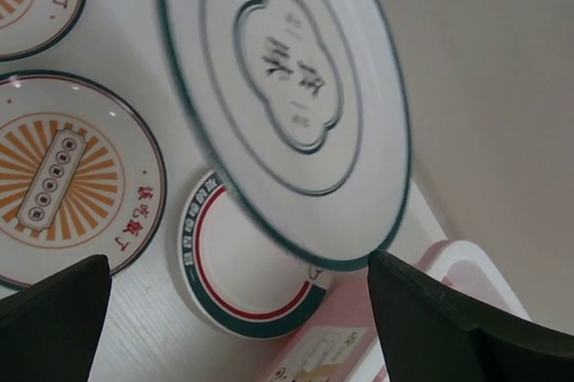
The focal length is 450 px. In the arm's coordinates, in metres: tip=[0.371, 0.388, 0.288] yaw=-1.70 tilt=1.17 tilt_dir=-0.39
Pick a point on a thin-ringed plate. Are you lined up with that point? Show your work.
Thin-ringed plate: pixel (44, 174)
Where the gripper would land if lowered vertically: (84, 289)
Offset right in the image: about -0.038 m
Offset up in the image: about 0.090 m
Image right, in the arm's axes = (cos(yaw), sin(yaw)) = (cos(-1.70), sin(-1.70)) = (-0.129, -0.992)
Image up, in the arm's axes = (-sin(yaw), cos(yaw)) = (0.992, -0.129)
Move = offset right * image right + offset up * image up = -0.038 * (-0.129, -0.992) + 0.090 * (0.992, -0.129) = (0.094, 0.026) m
New position = tip + move = (0.371, 0.388) + (0.094, 0.026) = (0.465, 0.414) m
Length of the move = sqrt(0.094^2 + 0.026^2) = 0.098 m
Lined up (within 0.02 m)? 0.098 >= 0.02, so no
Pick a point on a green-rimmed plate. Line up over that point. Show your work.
Green-rimmed plate: pixel (247, 285)
Where the gripper would land if lowered vertically: (84, 289)
Offset right in the image: about 0.151 m
Offset up in the image: about 0.005 m
Image right, in the arm's axes = (cos(yaw), sin(yaw)) = (cos(-1.70), sin(-1.70)) = (-0.129, -0.992)
Image up, in the arm's axes = (-sin(yaw), cos(yaw)) = (0.992, -0.129)
Move = offset right * image right + offset up * image up = 0.151 * (-0.129, -0.992) + 0.005 * (0.992, -0.129) = (-0.015, -0.150) m
New position = tip + move = (0.371, 0.388) + (-0.015, -0.150) = (0.356, 0.238) m
Length of the move = sqrt((-0.015)^2 + (-0.150)^2) = 0.151 m
Lined up before moving (within 0.02 m)? 0.151 >= 0.02, so no
